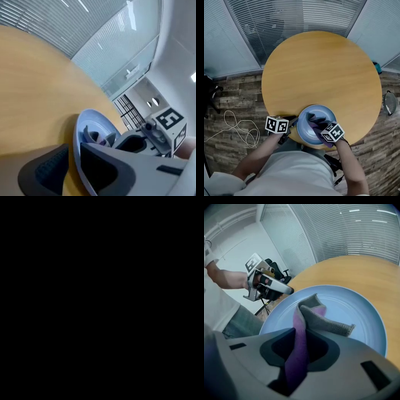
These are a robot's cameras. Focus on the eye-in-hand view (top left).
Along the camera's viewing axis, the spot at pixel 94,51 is 0.98 metres out.
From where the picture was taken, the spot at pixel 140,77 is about 3.47 metres away.
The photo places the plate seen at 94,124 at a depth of 0.27 metres.
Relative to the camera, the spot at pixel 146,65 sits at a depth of 2.55 metres.
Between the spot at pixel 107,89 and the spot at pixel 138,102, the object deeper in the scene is the spot at pixel 138,102.
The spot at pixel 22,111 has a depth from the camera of 0.11 metres.
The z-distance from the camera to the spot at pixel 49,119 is 0.15 metres.
